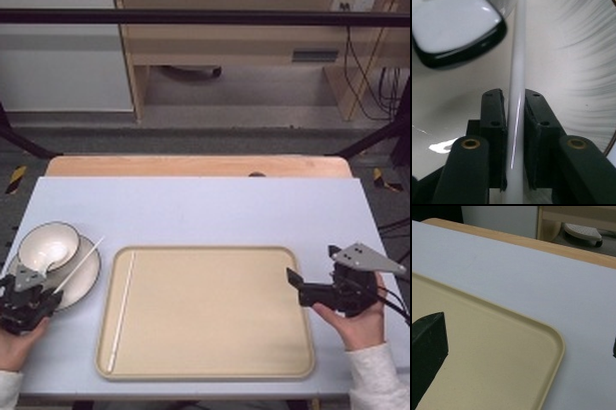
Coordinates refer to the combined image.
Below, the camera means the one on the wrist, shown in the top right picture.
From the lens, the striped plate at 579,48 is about 0.129 m away.
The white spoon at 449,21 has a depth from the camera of 0.042 m.
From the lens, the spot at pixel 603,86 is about 0.111 m away.
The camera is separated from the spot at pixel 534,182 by 0.077 m.
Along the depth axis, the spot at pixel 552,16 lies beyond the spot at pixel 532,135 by 0.062 m.
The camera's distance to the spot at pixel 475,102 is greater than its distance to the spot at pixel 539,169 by 0.046 m.
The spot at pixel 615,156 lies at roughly 0.119 m from the camera.
